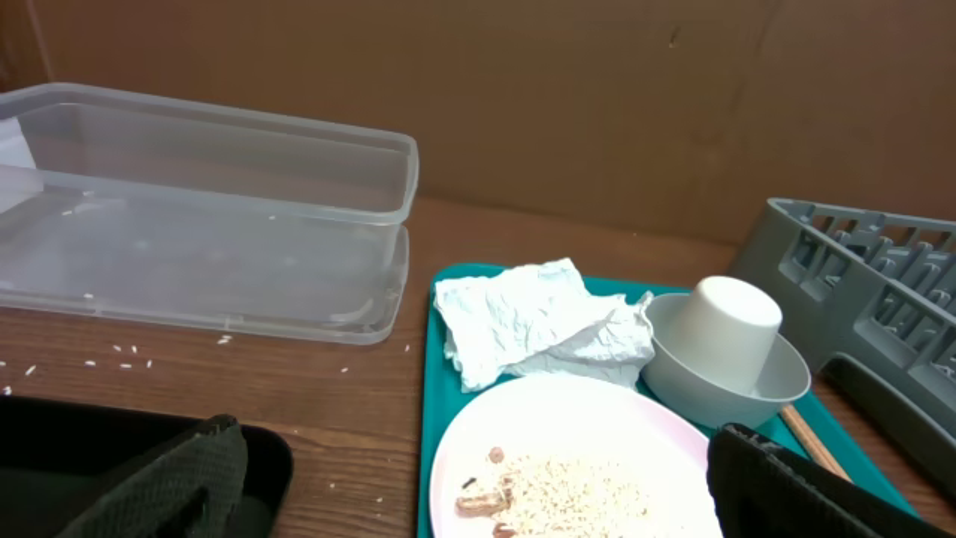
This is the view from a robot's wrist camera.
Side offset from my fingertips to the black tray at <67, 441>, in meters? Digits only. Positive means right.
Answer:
-0.194
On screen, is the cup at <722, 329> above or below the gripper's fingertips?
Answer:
above
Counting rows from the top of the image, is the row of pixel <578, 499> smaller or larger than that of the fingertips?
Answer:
larger
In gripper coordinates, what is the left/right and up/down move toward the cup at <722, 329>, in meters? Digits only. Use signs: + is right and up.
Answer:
(0.161, -0.105)
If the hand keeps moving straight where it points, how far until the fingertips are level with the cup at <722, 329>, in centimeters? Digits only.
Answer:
20.2
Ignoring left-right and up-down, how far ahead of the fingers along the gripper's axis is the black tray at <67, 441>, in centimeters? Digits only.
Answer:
9.6
